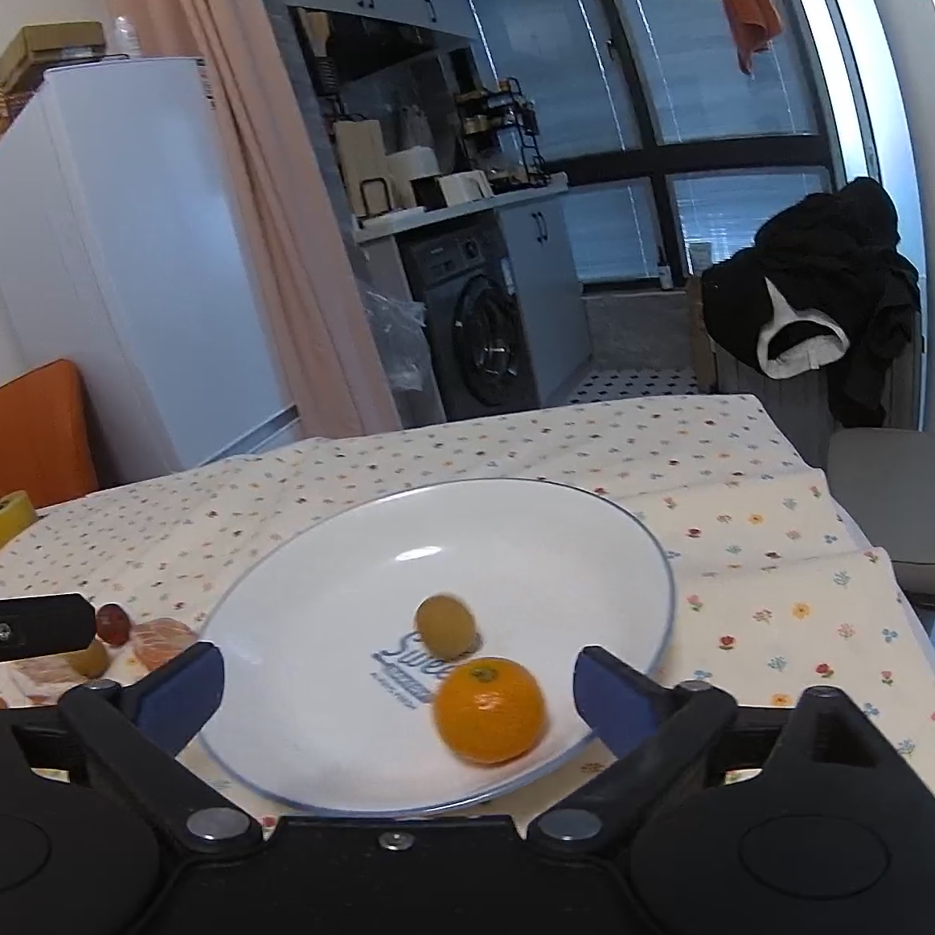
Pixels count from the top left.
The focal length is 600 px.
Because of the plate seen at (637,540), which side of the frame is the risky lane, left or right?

Right.

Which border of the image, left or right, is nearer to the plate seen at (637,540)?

Right.

